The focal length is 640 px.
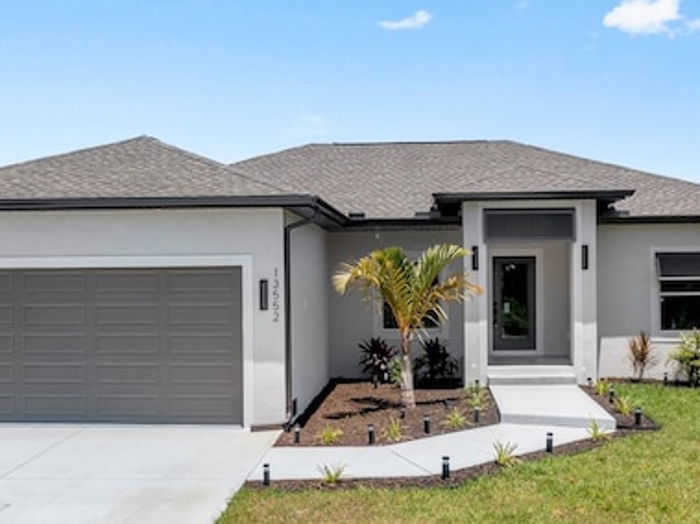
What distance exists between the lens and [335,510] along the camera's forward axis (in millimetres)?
6390

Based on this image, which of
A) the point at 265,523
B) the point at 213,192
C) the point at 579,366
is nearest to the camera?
the point at 265,523

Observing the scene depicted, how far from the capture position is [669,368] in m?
14.0

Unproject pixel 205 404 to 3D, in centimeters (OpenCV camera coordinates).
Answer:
(-234, 234, 1049)

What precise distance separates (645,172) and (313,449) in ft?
41.2

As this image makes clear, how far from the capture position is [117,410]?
10.7 m

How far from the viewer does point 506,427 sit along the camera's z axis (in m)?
9.75

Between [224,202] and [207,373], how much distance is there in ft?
9.22

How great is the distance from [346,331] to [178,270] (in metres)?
5.17

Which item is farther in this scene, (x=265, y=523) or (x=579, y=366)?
(x=579, y=366)

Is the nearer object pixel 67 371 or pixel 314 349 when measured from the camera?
pixel 67 371

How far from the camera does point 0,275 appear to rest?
10888 mm

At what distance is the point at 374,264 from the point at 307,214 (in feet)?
4.67

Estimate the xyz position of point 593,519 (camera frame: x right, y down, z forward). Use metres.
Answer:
(2.31, 2.44, 5.93)

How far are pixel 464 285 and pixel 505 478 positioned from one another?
14.2 feet

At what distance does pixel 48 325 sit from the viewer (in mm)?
10816

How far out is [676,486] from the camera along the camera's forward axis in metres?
6.81

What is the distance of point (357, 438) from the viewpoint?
9385 mm

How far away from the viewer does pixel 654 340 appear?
14039mm

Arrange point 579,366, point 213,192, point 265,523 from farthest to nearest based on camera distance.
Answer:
point 579,366, point 213,192, point 265,523

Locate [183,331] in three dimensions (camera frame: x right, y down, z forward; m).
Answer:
(-2.70, 1.14, 10.56)

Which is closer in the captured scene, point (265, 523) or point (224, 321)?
point (265, 523)

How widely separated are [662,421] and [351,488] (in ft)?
18.6
